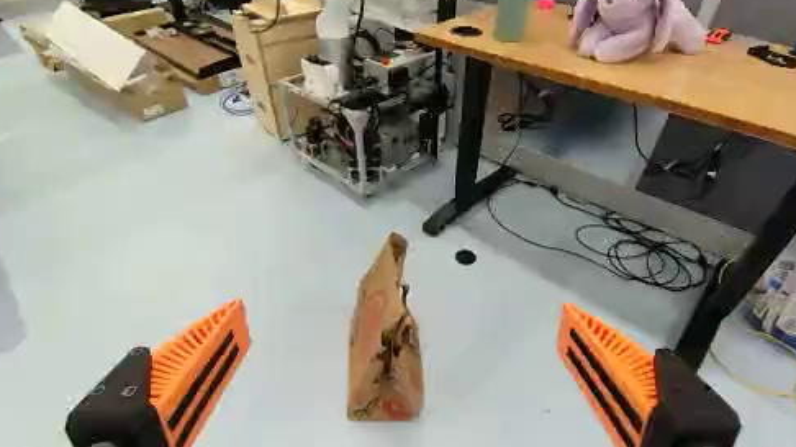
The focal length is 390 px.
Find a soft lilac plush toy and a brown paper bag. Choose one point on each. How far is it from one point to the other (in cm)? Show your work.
Soft lilac plush toy: at (631, 13), depth ≈ 82.3 cm
Brown paper bag: at (384, 334), depth ≈ 81.0 cm
Gap across the image ≈ 85.3 cm
Depth gap = 82.3 − 81.0 = 1.3 cm
Total distance = √(gap across the image² + depth gap²) = √(85.3² + 1.3²) = 85.3 cm
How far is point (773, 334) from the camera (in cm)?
108.7
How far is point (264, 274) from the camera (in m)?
1.32
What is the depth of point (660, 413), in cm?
11.4
